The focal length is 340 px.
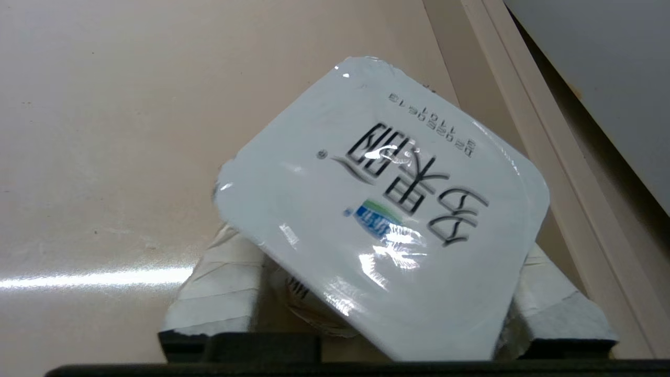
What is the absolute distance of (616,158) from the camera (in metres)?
0.186

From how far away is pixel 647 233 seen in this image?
0.170 meters

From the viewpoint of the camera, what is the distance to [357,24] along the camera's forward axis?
20.3cm

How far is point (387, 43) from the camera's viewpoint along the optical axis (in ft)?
0.659

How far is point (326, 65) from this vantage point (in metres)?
0.180

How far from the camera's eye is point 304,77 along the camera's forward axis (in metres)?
0.172

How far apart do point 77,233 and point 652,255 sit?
24.8cm

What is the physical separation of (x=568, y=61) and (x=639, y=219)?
92 mm

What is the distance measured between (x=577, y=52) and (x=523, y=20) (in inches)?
1.75

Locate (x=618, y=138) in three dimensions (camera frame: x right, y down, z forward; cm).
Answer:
(14.5, -2.6, 17.3)

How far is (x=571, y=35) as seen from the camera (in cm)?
18.6

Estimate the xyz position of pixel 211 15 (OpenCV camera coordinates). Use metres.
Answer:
(-0.065, -0.092, 0.179)

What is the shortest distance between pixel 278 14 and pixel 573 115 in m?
0.180

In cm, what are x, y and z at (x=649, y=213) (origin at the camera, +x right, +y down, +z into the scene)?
(16.1, 1.2, 17.4)

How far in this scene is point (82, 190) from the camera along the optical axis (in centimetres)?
12.3

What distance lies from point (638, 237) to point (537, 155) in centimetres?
8.1

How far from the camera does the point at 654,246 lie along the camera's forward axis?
167 millimetres
